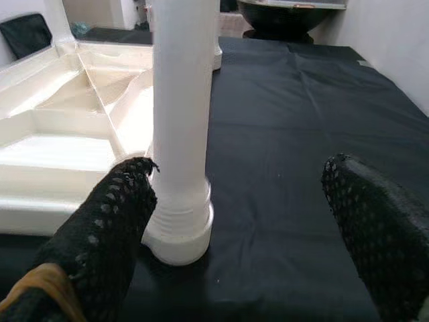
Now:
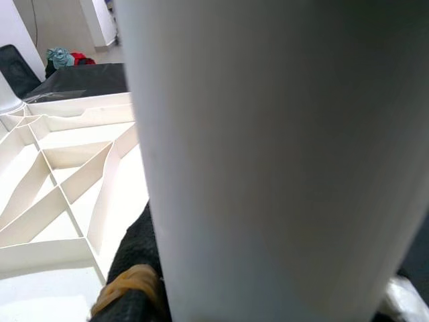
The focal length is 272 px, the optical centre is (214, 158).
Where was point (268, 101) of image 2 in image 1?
out of view
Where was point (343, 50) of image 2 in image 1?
out of view
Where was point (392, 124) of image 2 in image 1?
out of view
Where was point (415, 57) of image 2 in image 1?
out of view
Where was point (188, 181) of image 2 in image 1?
out of view
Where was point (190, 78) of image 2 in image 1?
out of view
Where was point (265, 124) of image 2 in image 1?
out of view
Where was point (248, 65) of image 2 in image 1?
out of view
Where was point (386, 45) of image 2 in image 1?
out of view
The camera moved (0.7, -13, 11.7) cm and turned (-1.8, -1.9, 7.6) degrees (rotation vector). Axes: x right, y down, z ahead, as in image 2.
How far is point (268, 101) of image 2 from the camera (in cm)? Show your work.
Match in image 1: out of view, so can't triangulate
Estimated depth ≈ 4.1 cm
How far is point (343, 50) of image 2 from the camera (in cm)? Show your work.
Match in image 1: out of view, so can't triangulate
Estimated depth ≈ 3.7 cm
